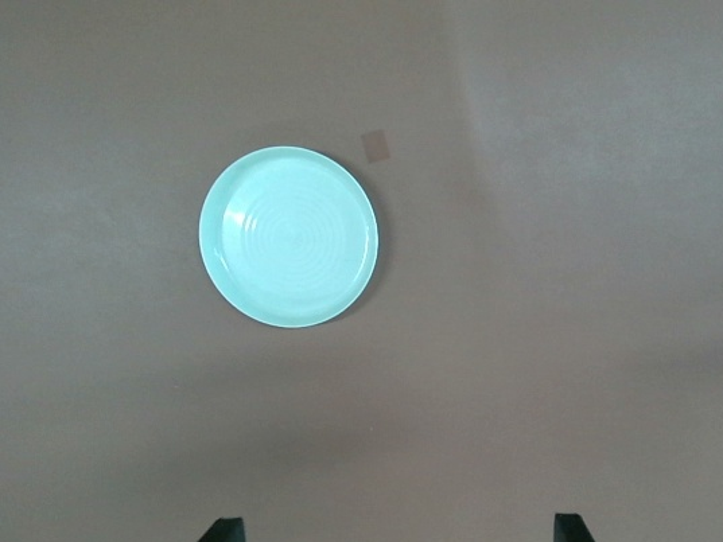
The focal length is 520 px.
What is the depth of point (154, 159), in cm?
53.8
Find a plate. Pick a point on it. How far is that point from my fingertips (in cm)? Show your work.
Where the fingertips would meet: at (402, 525), depth: about 16.4 cm
Plate: at (288, 225), depth: about 54.9 cm
Forward = object depth - fingertip depth = 54.9 - 16.4 = 38.5 cm
Right of the fingertips: about -14.4 cm
Down from the fingertips: about -17.1 cm
Total distance = sqrt(forward^2 + right^2 + down^2) = sqrt(38.5^2 + (-14.4)^2 + (-17.1)^2) = 44.5 cm
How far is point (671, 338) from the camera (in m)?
0.568
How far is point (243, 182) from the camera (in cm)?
54.0
